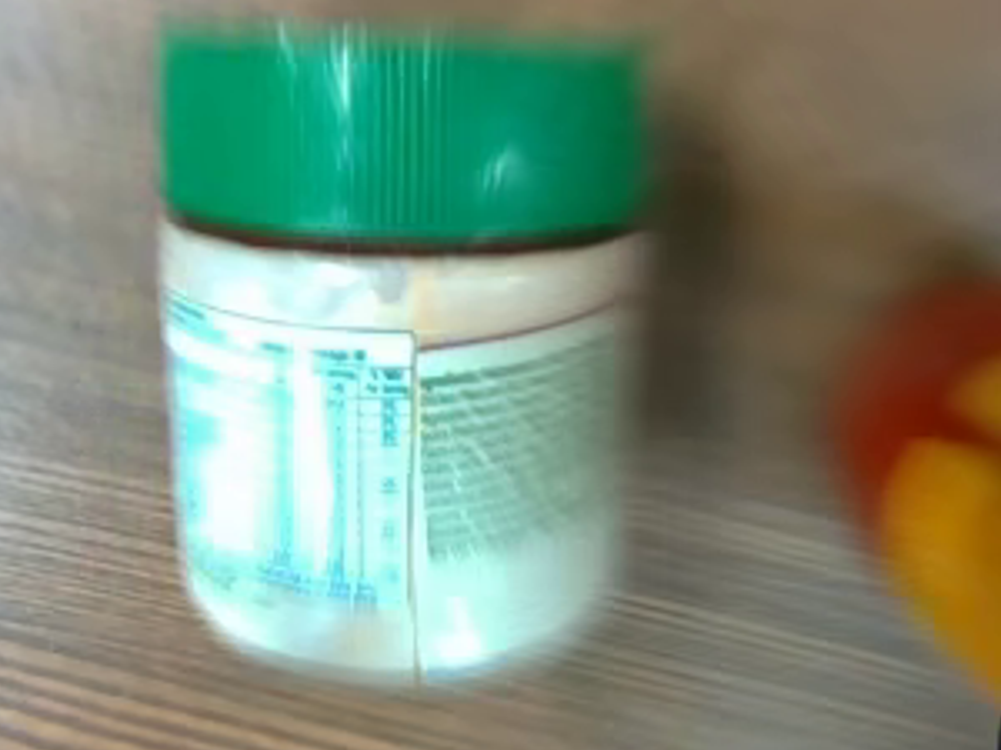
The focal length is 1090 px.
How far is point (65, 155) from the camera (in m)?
0.19
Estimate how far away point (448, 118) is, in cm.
12.3
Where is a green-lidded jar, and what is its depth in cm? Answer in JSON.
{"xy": [408, 165], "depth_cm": 12.4}
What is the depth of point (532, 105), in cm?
12.7
